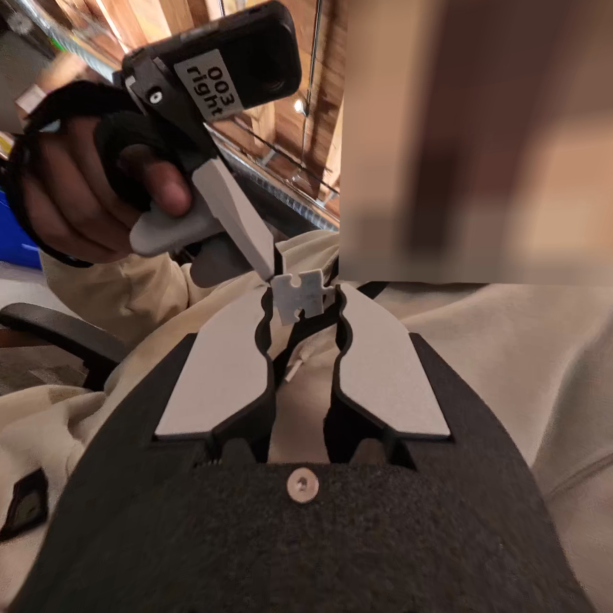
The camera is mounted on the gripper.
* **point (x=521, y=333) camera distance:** 24.6 cm
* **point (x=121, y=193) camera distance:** 12.1 cm
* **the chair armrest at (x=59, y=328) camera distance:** 39.3 cm
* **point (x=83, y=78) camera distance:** 415.3 cm
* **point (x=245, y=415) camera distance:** 6.6 cm
